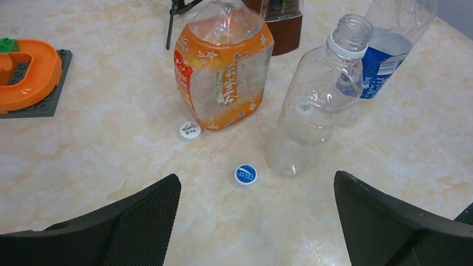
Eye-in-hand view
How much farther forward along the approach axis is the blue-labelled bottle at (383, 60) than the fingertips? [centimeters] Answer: approximately 19 cm
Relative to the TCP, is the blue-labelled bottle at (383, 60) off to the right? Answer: yep
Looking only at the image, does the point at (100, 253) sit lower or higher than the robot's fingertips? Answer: lower
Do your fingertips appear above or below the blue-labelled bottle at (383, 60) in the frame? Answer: below
